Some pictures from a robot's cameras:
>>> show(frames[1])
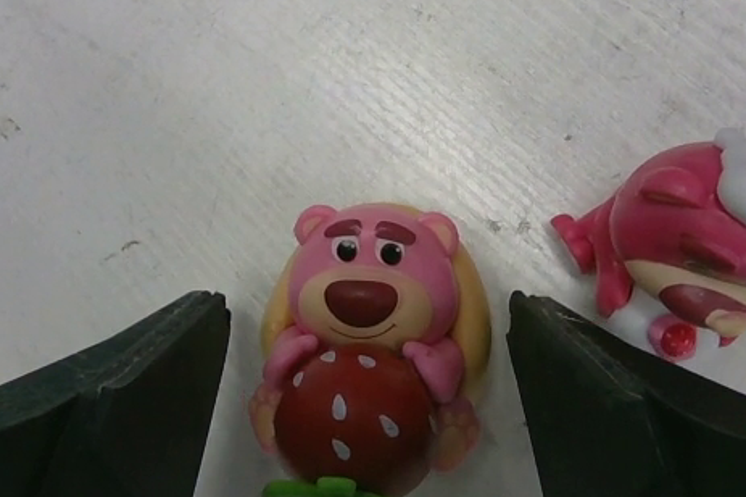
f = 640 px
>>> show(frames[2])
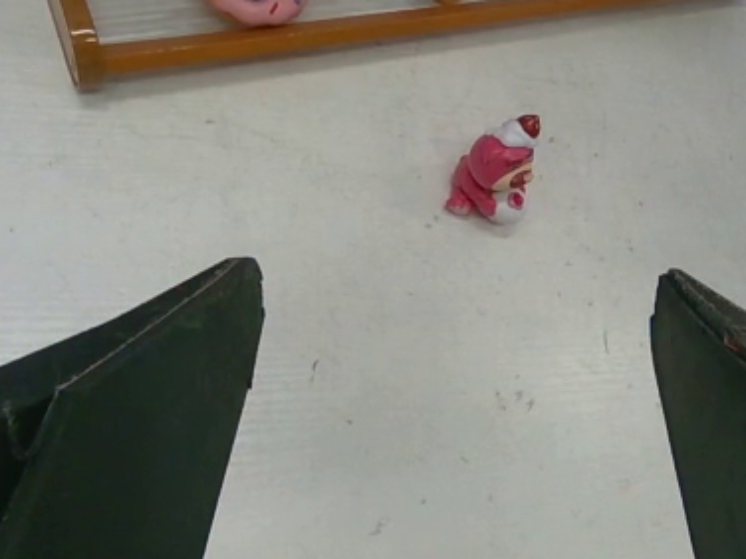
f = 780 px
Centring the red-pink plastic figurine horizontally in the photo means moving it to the left.
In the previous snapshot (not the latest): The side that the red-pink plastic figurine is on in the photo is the right.
